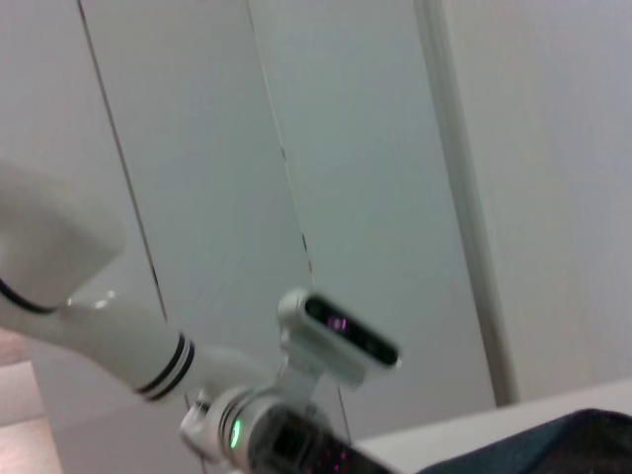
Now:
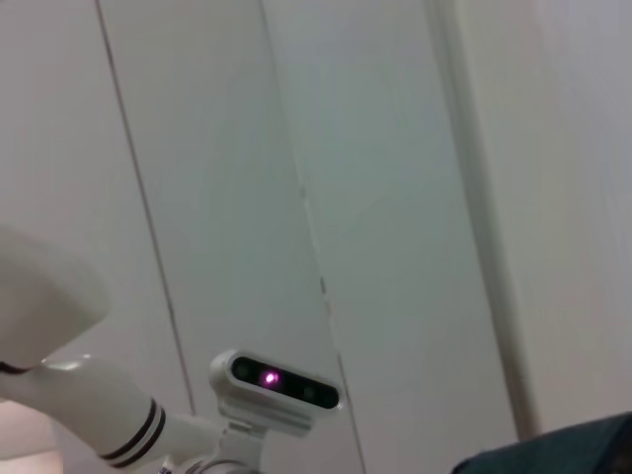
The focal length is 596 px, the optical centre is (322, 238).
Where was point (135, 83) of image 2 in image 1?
[109, 49]
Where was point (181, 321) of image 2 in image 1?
[164, 287]
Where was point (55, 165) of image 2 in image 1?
[31, 134]
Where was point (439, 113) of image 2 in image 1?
[415, 77]
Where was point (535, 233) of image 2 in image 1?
[508, 194]
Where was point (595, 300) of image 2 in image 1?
[564, 257]
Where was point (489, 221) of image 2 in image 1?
[464, 184]
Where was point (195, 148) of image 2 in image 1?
[172, 115]
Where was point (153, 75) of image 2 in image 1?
[127, 41]
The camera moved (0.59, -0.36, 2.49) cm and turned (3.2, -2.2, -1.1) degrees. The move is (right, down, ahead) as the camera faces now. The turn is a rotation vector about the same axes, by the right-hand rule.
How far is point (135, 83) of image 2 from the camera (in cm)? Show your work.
Same point in image 1: (109, 49)
Lens distortion: small
With the camera's turn undone = (109, 49) rotated by (-3.2, 2.2, 1.1) degrees = (141, 83)
Shift in x = 141 - 135 = 6 px, too small to triangulate
Depth by eye ≈ 124.2 cm
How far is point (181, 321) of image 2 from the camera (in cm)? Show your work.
Same point in image 1: (164, 287)
Lens distortion: small
With the camera's turn undone = (164, 287) rotated by (-3.2, 2.2, 1.1) degrees = (186, 317)
Shift in x = 186 - 181 = 5 px, too small to triangulate
Depth by eye ≈ 130.0 cm
